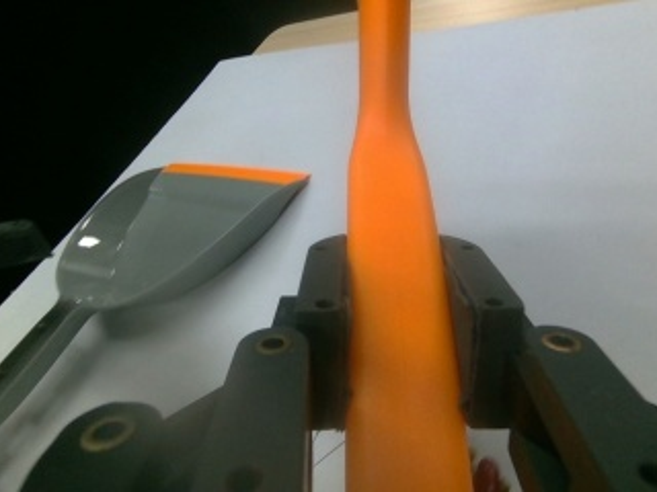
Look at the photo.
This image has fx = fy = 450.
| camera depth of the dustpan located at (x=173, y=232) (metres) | 0.352 |
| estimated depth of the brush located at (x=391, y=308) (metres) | 0.085 |
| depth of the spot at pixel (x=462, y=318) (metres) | 0.078 |
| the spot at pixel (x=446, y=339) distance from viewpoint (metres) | 0.081 |
